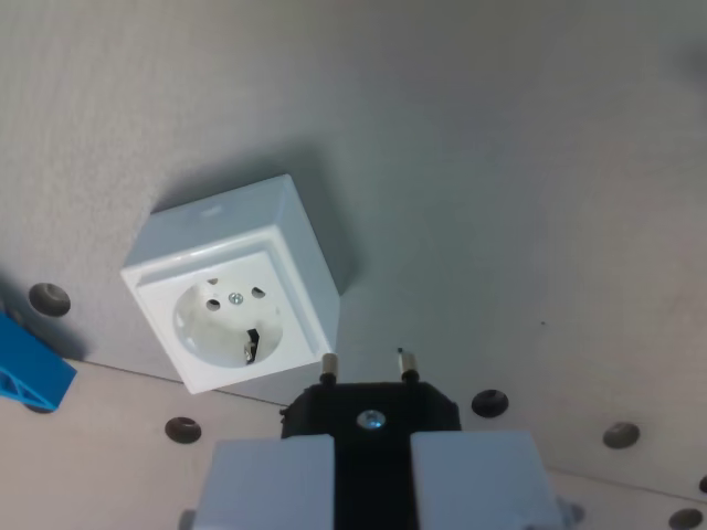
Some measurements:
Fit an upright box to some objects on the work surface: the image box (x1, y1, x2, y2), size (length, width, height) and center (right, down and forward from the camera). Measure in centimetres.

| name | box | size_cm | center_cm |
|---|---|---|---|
| white power socket | [122, 176, 339, 393] | [6.0, 5.9, 5.1] | [-4.4, 0.5, 26.4] |

